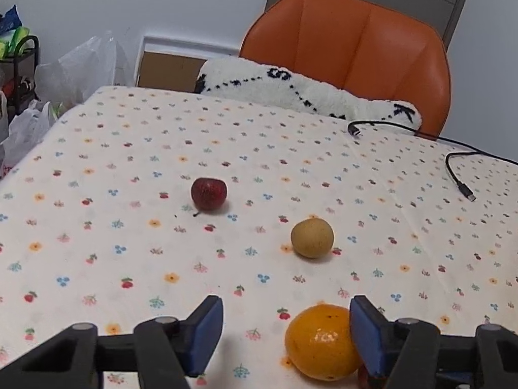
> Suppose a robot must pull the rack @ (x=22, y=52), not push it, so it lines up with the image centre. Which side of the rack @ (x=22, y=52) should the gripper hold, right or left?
right
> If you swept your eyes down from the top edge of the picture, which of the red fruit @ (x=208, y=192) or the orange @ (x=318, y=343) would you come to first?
the red fruit
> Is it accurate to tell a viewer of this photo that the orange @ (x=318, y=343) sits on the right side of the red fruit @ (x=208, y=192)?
yes
